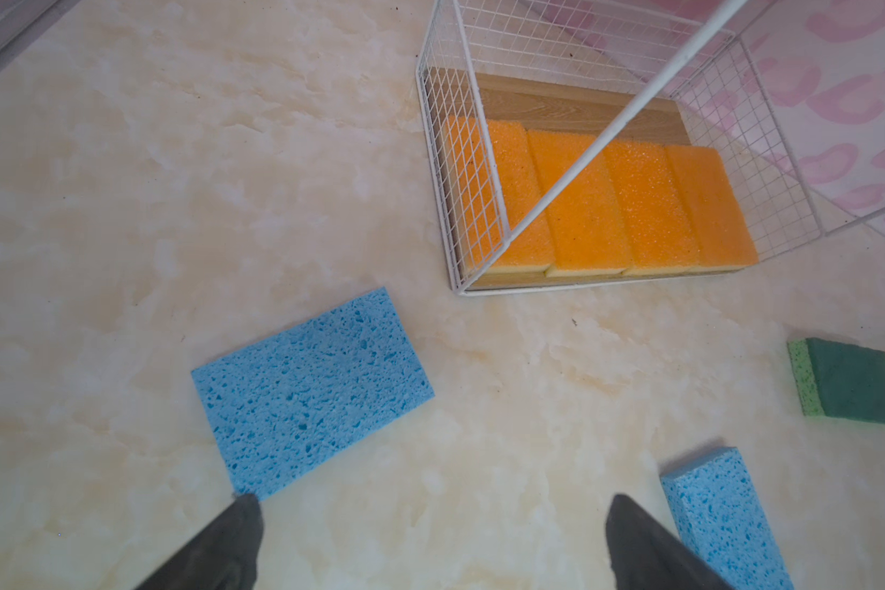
Prompt: Which way does the orange sponge at (664,243) need to move, left or right, to be horizontally centred in the photo?
A: right
B: left
Response: B

Prompt: As the camera sees it, how much left or right, up or down, and forward or back does the blue sponge at (321,384) need to travel to get to the orange sponge at (664,243)?
A: left 10.3 inches, up 3.7 inches, forward 3.5 inches
B: left 10.3 inches, down 3.7 inches, forward 3.5 inches
C: right 10.3 inches, down 3.7 inches, forward 3.5 inches
D: right 10.3 inches, up 3.7 inches, forward 3.5 inches
Response: D

